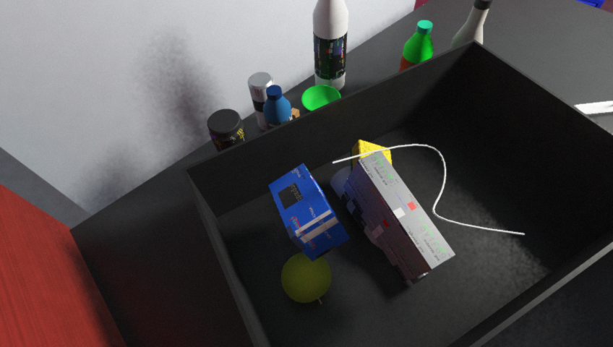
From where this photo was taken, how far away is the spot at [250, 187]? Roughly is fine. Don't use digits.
sixty-two centimetres

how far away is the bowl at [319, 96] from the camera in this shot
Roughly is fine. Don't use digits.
eighty-one centimetres

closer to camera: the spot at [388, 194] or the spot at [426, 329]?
the spot at [388, 194]

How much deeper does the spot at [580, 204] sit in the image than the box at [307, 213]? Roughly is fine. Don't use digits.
thirteen centimetres

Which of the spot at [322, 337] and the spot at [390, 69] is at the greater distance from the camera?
the spot at [390, 69]

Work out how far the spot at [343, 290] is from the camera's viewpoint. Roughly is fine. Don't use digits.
fifty-five centimetres

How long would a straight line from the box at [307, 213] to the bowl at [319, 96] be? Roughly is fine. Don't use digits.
forty-three centimetres

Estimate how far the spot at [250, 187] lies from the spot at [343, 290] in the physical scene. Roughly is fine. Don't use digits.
twenty-five centimetres

